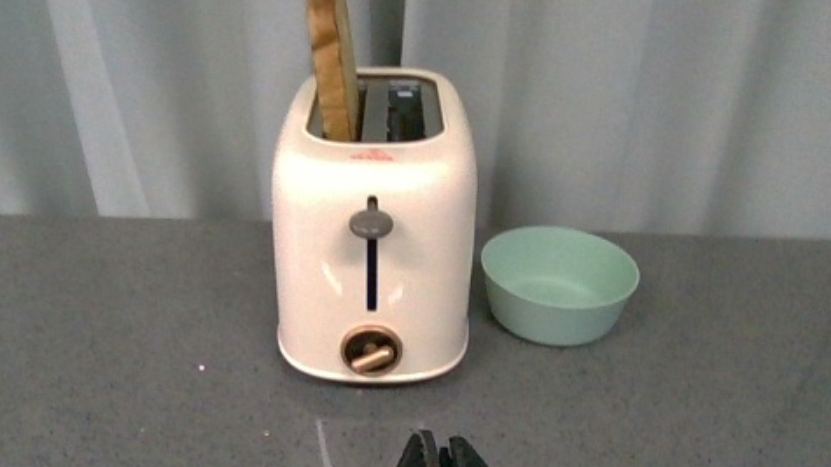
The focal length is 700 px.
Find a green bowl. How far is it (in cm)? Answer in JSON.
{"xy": [558, 287], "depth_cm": 59.5}
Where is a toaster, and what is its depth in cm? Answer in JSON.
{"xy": [373, 250], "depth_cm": 41.0}
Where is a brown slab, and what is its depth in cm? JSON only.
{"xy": [333, 46], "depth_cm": 42.9}
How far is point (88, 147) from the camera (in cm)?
66.3
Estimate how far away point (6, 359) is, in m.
0.512
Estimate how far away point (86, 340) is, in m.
0.533
